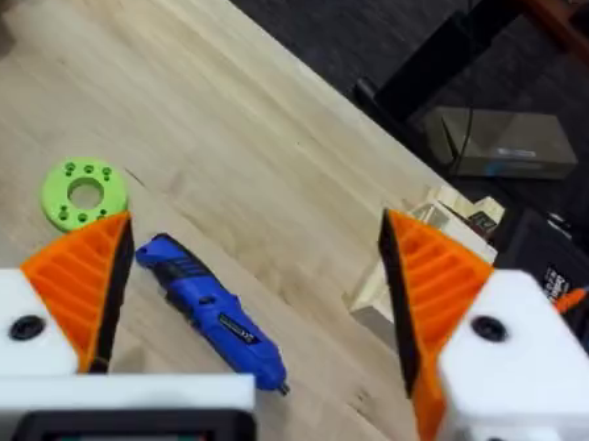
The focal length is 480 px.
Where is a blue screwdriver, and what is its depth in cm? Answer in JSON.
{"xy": [212, 312], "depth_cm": 49.4}
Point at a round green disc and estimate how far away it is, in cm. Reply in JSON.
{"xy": [84, 192], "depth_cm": 53.9}
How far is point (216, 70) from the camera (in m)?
0.67
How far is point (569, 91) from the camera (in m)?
2.38
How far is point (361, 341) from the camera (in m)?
0.58
